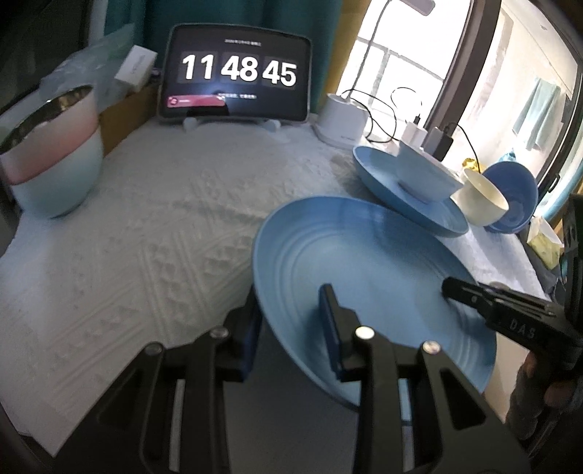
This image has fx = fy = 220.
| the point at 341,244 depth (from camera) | 17.6 cm. |
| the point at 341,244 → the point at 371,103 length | 200.3 cm. |
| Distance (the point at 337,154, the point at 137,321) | 32.8 cm. |
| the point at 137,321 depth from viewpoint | 11.2 cm. |
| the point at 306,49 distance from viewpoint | 29.1 cm. |
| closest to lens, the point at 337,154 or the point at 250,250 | The point at 250,250. |
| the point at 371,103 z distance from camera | 164.3 cm. |
